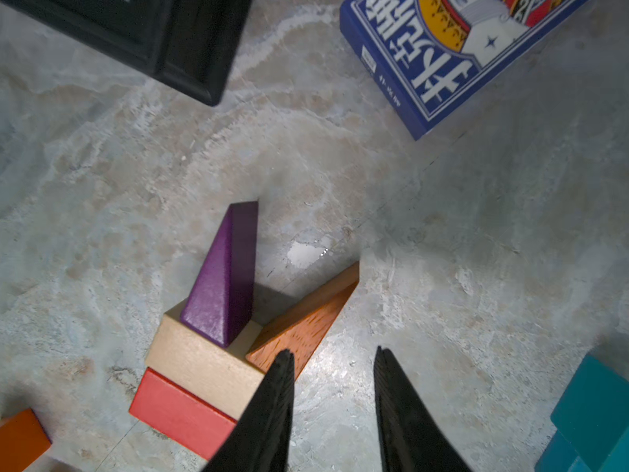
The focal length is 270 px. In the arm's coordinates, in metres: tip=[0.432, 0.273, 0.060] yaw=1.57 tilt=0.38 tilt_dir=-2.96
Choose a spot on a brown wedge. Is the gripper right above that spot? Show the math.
Brown wedge: at (305, 318)
Spot straight below the gripper: (338, 322)
Error right in the picture: about -0.014 m
Error up in the picture: about 0.011 m
Picture right, in the arm's axes = (cos(yaw), sin(yaw)) = (cos(1.57), sin(1.57)) = (0.001, 1.000)
Picture up, in the arm's axes = (-sin(yaw), cos(yaw)) = (-1.000, 0.001)
Move = error right * picture right + error up * picture up = -0.014 * (0.001, 1.000) + 0.011 * (-1.000, 0.001) = (-0.011, -0.014) m
Target = tip + move = (0.432, 0.273) + (-0.011, -0.014) = (0.421, 0.259) m
Length of the move = sqrt((-0.011)^2 + (-0.014)^2) = 0.018 m
Lined up (within 0.02 m)? 0.018 < 0.02, so yes
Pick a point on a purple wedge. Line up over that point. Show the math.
Purple wedge: at (224, 281)
Spot straight below the gripper: (338, 322)
Error right in the picture: about -0.052 m
Error up in the picture: about 0.027 m
Picture right, in the arm's axes = (cos(yaw), sin(yaw)) = (cos(1.57), sin(1.57)) = (0.001, 1.000)
Picture up, in the arm's axes = (-sin(yaw), cos(yaw)) = (-1.000, 0.001)
Move = error right * picture right + error up * picture up = -0.052 * (0.001, 1.000) + 0.027 * (-1.000, 0.001) = (-0.027, -0.052) m
Target = tip + move = (0.432, 0.273) + (-0.027, -0.052) = (0.405, 0.221) m
Length of the move = sqrt((-0.027)^2 + (-0.052)^2) = 0.059 m
Lined up before the move (within 0.02 m)? 0.059 >= 0.02, so no
